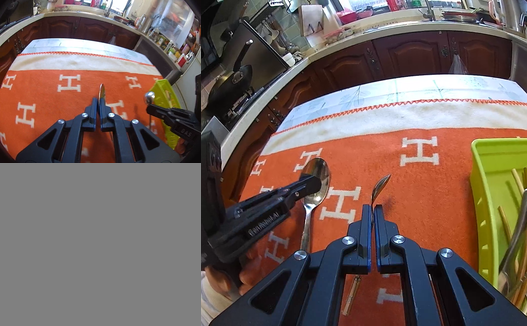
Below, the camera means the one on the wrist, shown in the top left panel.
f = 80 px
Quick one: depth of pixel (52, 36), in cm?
Pixel (52, 36) sits about 58.1 cm away.
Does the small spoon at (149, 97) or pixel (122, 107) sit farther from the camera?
I'd go with pixel (122, 107).
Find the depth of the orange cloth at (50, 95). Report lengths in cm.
About 12.1 cm from the camera.
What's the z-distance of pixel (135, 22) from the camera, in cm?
The depth is 87.0 cm.
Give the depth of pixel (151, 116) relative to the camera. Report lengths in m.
Depth: 0.150 m.
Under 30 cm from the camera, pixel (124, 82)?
Yes
